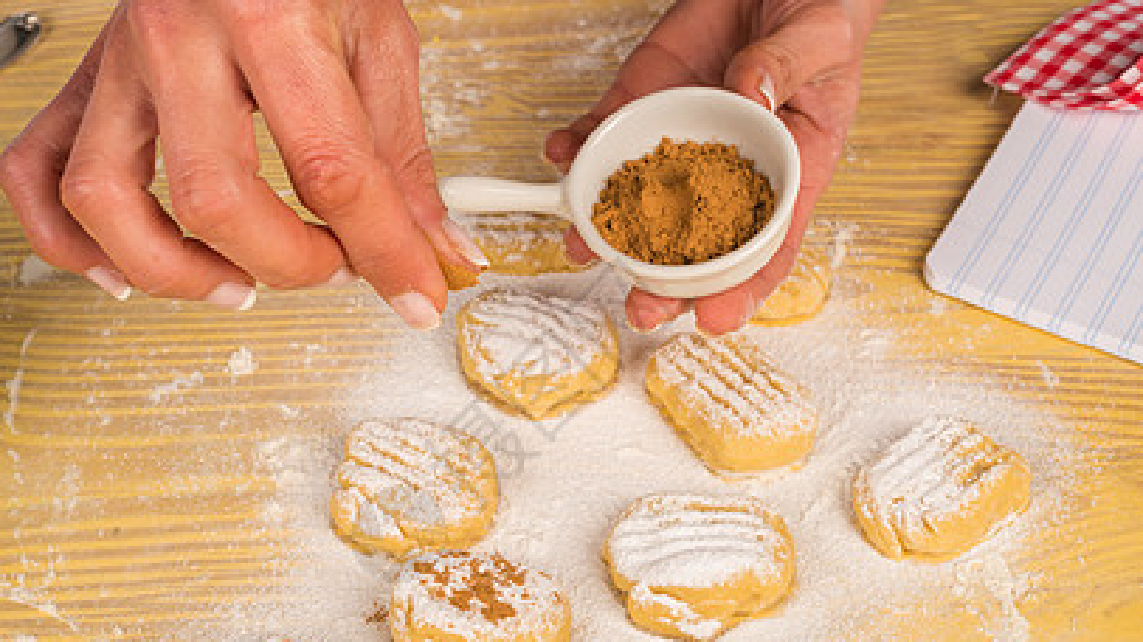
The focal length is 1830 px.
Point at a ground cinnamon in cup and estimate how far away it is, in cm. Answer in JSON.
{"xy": [682, 204], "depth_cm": 52.0}
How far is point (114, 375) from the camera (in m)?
0.612
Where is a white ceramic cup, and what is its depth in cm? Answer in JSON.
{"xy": [640, 142], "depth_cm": 53.5}
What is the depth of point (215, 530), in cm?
57.3
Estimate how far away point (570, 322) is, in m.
0.590
